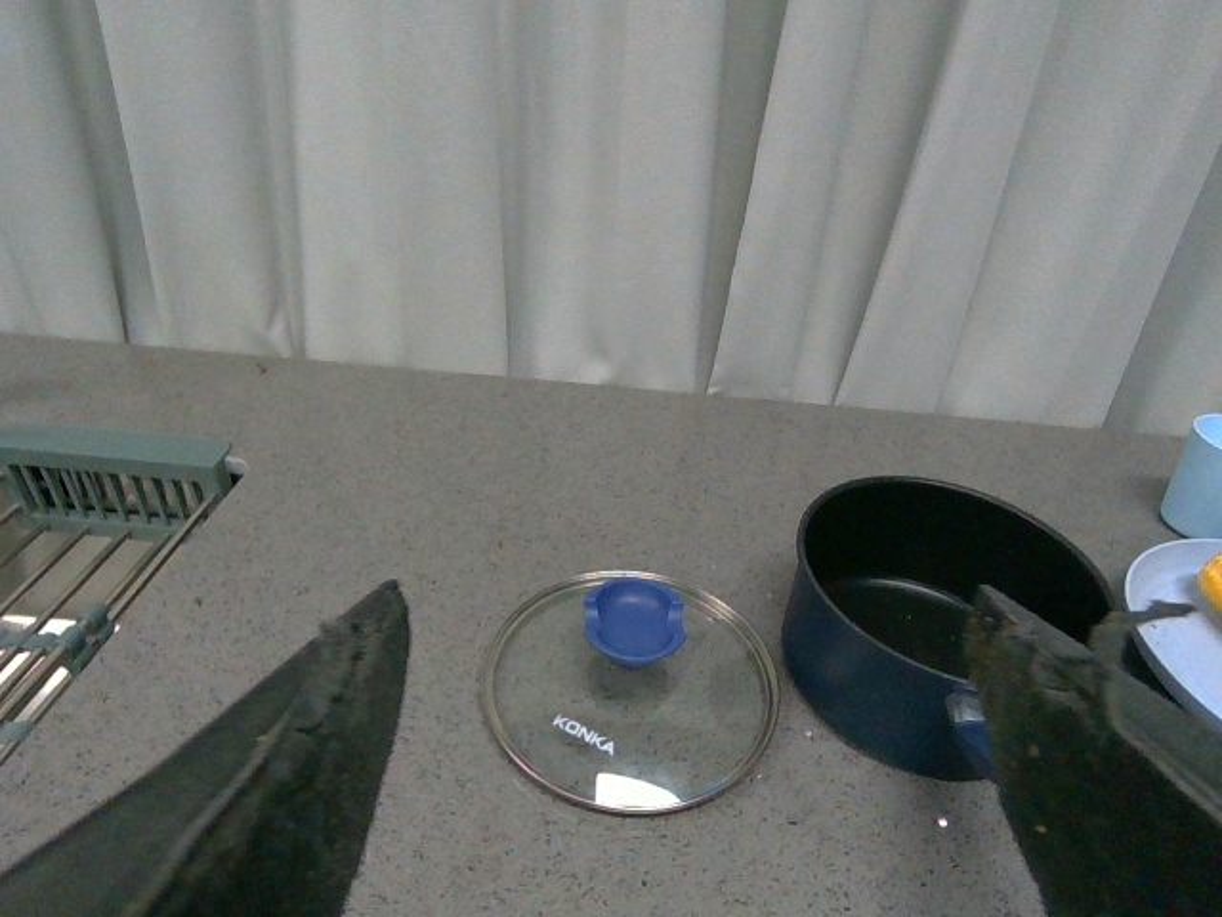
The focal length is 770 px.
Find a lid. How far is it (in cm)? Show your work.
Pixel: (631, 692)
Edge pixels: (495, 642), (764, 745)
Apparent span = sqrt((764 - 495)^2 + (745 - 642)^2) = 288 px
True span ≈ 16.6 cm
Distance from the camera = focal length * true span / apparent span = 770 * 16.6 / 288 = 44.4 cm
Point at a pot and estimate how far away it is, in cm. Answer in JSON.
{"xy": [898, 553], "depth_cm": 50.9}
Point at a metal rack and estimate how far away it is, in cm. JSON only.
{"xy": [100, 505], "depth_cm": 63.9}
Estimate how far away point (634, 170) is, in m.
0.63
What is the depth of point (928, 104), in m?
0.59
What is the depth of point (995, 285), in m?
0.67
